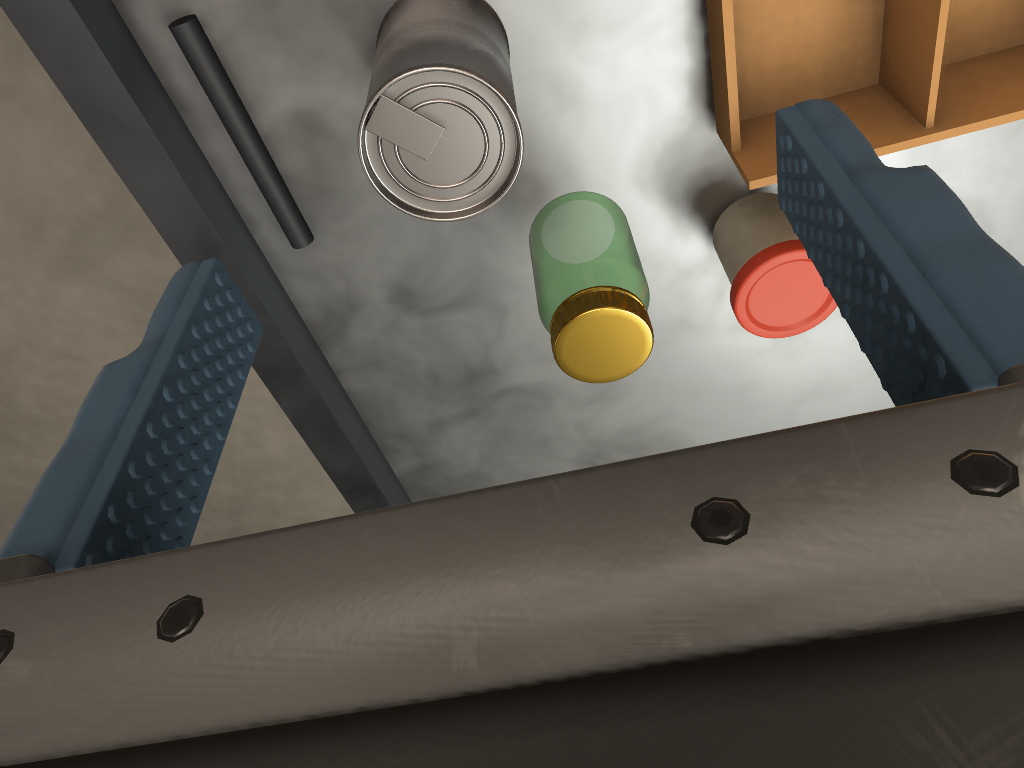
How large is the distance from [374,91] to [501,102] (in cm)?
4.3

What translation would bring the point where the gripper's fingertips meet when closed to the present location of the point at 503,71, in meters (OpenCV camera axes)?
(0.001, -0.082, 0.121)

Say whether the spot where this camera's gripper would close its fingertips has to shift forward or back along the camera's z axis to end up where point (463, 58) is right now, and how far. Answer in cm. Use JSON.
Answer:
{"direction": "forward", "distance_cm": 10.1}

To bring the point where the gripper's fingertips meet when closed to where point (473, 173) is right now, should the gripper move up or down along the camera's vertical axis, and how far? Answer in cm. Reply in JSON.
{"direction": "up", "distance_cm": 4.5}

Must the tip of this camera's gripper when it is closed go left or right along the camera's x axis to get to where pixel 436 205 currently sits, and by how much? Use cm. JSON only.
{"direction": "left", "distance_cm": 2.5}

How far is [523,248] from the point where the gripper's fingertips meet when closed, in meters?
0.25

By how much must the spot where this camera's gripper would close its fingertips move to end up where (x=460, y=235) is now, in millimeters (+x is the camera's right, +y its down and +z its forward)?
(-23, -46, 238)

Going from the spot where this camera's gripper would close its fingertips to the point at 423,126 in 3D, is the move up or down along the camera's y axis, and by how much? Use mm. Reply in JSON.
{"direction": "up", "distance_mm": 57}

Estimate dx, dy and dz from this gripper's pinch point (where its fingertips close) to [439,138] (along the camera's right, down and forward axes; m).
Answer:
(-0.021, -0.054, 0.109)

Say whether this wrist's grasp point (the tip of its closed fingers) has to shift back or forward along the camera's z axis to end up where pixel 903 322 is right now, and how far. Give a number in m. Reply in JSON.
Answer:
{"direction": "back", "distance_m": 0.057}

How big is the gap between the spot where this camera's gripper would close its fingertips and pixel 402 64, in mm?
130

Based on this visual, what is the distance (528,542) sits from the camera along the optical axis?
66 mm

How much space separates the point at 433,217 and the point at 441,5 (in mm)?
84

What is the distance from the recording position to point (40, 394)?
1514 millimetres

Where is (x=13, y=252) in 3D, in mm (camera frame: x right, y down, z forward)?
(-854, -225, 1287)

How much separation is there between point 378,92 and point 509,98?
0.04 metres

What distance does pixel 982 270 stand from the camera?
0.09 meters

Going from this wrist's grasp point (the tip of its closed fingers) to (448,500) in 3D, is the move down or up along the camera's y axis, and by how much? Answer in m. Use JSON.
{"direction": "down", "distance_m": 0.042}

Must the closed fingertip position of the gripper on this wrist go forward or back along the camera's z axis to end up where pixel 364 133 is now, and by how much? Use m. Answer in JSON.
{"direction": "forward", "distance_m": 0.108}

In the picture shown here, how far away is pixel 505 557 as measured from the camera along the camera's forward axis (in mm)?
66
